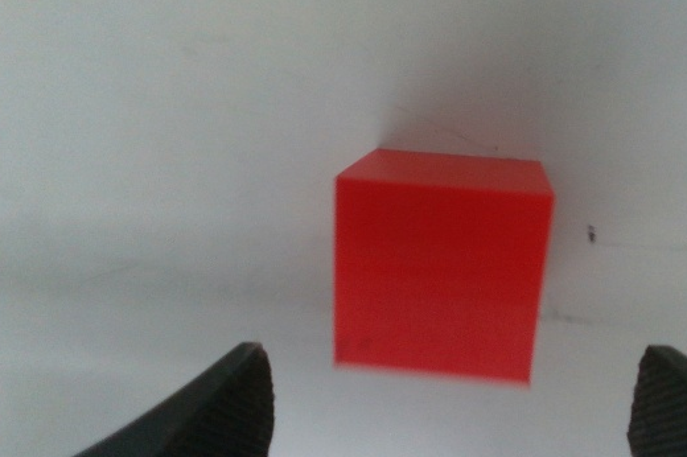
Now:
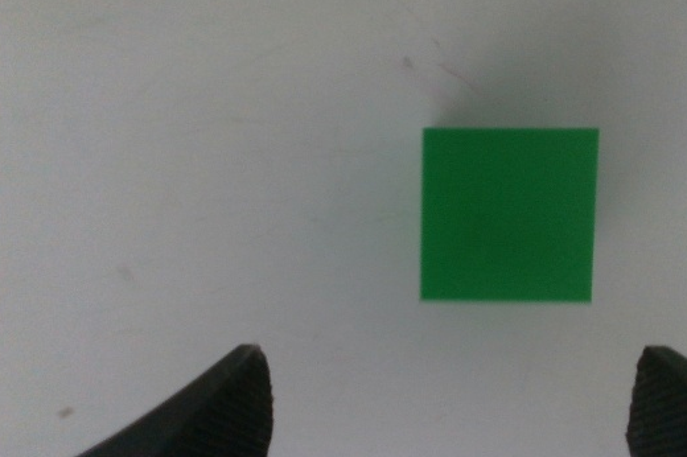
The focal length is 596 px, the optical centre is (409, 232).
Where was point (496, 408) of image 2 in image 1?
out of view
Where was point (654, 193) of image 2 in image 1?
out of view
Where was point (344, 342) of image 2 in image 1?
out of view
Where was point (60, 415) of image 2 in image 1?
out of view
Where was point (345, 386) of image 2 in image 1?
out of view
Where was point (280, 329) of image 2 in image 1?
out of view
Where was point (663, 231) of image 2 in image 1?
out of view
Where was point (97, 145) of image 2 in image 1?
out of view
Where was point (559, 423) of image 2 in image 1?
out of view
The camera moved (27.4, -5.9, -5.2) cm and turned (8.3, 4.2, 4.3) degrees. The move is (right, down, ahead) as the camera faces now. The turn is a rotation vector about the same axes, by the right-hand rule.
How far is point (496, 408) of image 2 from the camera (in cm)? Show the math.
Match in image 1: out of view, so can't triangulate
Estimated depth ≈ 22.3 cm
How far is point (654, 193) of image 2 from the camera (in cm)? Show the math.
Match in image 1: out of view, so can't triangulate
Estimated depth ≈ 21.2 cm
